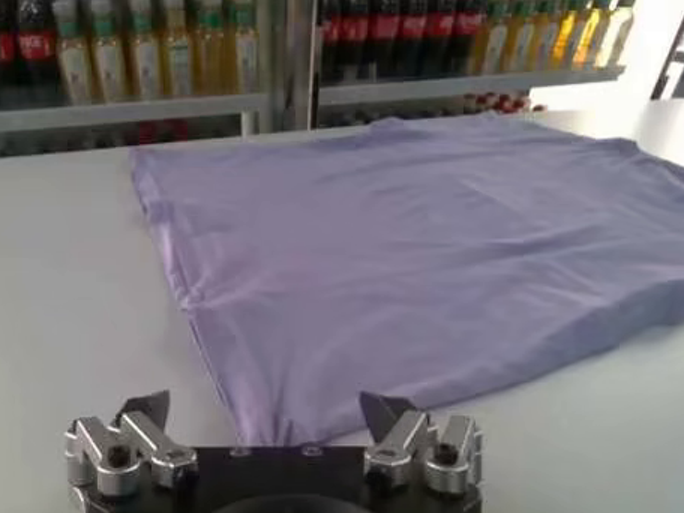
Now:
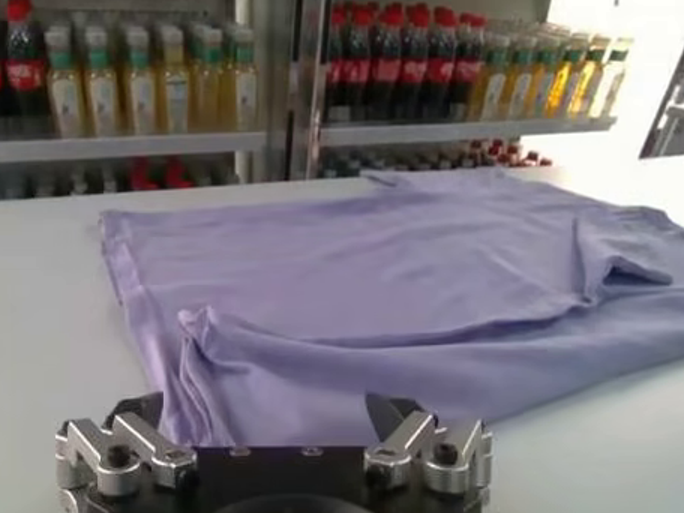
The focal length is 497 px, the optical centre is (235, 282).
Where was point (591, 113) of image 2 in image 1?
[598, 62]
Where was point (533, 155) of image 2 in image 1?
[538, 107]
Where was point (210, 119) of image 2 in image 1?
[213, 82]
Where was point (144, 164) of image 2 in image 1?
[152, 128]
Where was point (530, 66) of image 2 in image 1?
[532, 17]
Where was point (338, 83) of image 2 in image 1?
[337, 41]
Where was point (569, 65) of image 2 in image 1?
[574, 13]
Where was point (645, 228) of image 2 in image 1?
[608, 164]
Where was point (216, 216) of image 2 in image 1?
[207, 164]
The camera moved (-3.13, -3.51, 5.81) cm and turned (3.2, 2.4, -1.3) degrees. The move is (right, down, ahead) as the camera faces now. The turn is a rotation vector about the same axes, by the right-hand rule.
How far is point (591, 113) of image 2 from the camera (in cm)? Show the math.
In image 1: (598, 62)
Lens distortion: small
Corrected for the turn = (598, 62) rotated by (-3.2, -2.4, 1.3) degrees = (564, 108)
Parallax in x = 564 − 591 = -27 px
Pixels from centre = 564 − 235 = 329 px
Depth = (focal length × move right − pixels from centre × move ahead) / parallax = (497 × (-3.13) − 329 × 5.81) / (-27) = (-1555.61 − 1911.49) / (-27) = -3467.1 / (-27) = 128.4 cm
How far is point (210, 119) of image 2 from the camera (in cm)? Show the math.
In image 1: (213, 82)
Lens distortion: small
Corrected for the turn = (213, 82) rotated by (-3.2, -2.4, 1.3) degrees = (197, 112)
Parallax in x = 197 − 210 = -13 px
Pixels from centre = 197 − 235 = -38 px
Depth = (focal length × move right − pixels from centre × move ahead) / parallax = (497 × (-3.13) − (-38) × 5.81) / (-13) = (-1555.61 − (-220.78)) / (-13) = -1334.83 / (-13) = 102.7 cm
